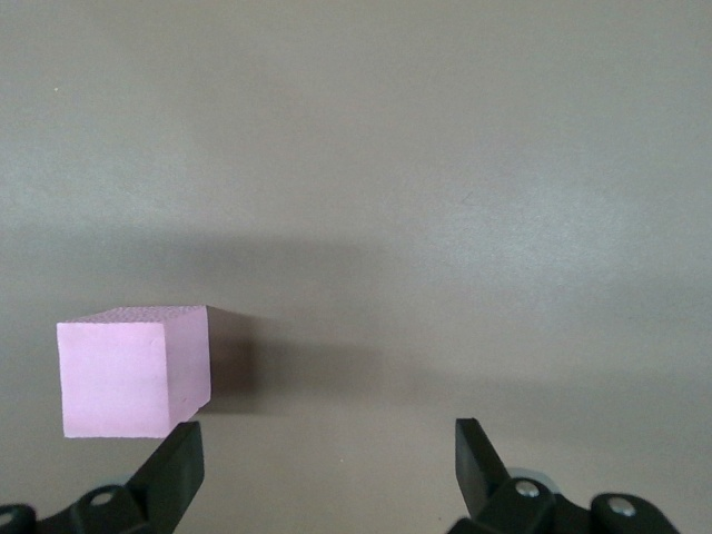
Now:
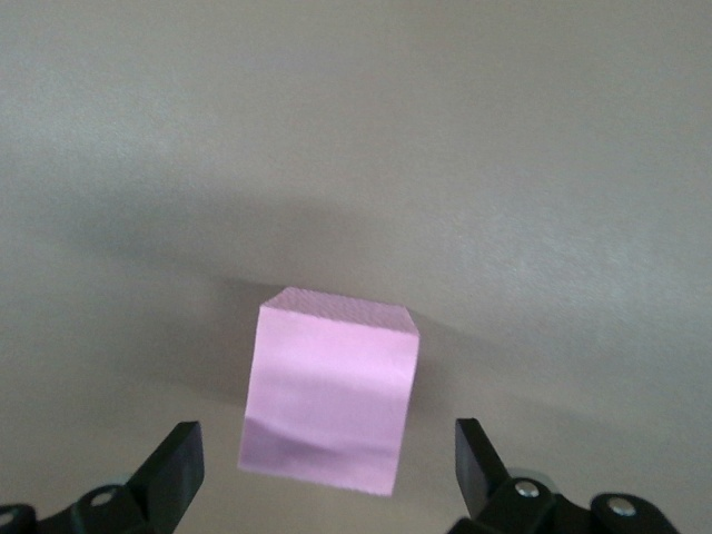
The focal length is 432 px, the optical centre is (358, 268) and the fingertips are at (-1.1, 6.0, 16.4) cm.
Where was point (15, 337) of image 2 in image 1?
out of view
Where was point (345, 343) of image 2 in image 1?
[115, 337]
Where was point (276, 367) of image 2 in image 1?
[75, 363]
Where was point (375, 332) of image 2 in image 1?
[134, 325]
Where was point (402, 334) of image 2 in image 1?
[151, 323]
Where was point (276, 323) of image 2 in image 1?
[69, 333]
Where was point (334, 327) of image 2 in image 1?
[107, 327]
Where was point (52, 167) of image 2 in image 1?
out of view
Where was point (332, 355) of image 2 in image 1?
[109, 347]
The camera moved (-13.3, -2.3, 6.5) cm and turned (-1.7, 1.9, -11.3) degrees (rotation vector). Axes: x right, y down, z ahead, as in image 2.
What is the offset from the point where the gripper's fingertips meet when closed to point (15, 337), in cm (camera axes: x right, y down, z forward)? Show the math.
Match in image 1: out of view, so can't triangulate
Depth by eye ≈ 22.0 cm
Right of the camera ≈ -17.7 cm
Down from the camera ≈ 3.6 cm
From the fingertips = (right, down, depth) − fingertips = (-17.7, 3.6, 22.0) − (-1.1, 6.0, 16.4) = (-16.6, -2.4, 5.6) cm
Between the fingers? no
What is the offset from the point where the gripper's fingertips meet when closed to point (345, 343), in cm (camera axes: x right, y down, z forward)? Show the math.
Match in image 1: (115, 337)
Lens distortion: small
Corrected for the turn = (115, 337) rotated by (1.7, -1.9, 11.3) degrees = (89, 274)
Shift in x = 89 − 345 = -256 px
Pixels from centre = 89 − 358 = -269 px
Depth = (focal length × move right − pixels from centre × move ahead) ÷ shift = (432 × (-13.3) − (-269) × 6.5) ÷ (-256) = (-5745.6 − (-1748.5)) ÷ (-256) = -3997.1 ÷ (-256) = 15.6 cm
Right of the camera = (x − centre x) × depth ÷ focal length = (345 − 358) × 15.6 ÷ 432 = -0.5 cm
Down from the camera = (y − centre y) × depth ÷ focal length = (343 − 268) × 15.6 ÷ 432 = 2.7 cm
From the fingertips = (right, down, depth) − fingertips = (-0.5, 2.7, 15.6) − (-1.1, 6.0, 16.4) = (0.6, -3.3, -0.8) cm
Between the fingers? no
